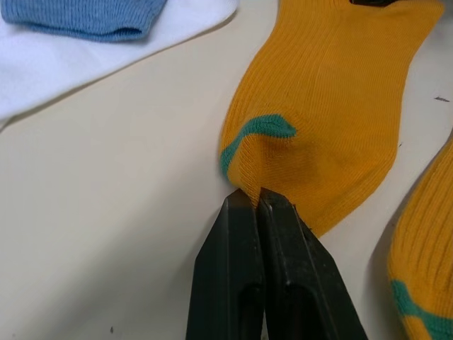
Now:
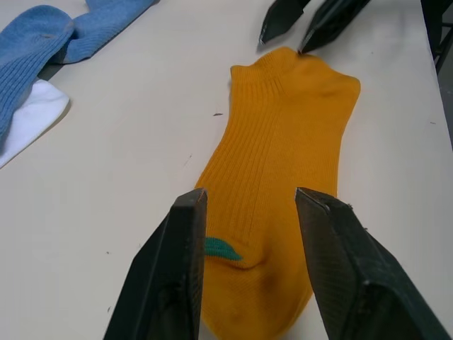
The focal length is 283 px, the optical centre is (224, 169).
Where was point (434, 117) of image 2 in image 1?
out of view
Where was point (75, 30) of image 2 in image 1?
out of view
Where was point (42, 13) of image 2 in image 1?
out of view
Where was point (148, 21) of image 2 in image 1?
out of view
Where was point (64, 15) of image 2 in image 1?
out of view
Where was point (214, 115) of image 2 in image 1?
[435, 96]
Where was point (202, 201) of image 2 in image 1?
on the gripper
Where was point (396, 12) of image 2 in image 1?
out of view
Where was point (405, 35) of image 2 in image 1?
out of view
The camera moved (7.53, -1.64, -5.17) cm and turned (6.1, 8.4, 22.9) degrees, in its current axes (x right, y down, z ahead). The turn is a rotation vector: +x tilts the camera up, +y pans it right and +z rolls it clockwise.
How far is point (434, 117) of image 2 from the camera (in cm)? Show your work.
Same point in image 1: out of view, so can't triangulate
Depth ≈ 20.3 cm
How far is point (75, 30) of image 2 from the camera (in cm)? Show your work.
Same point in image 1: out of view, so can't triangulate
Depth ≈ 30.0 cm
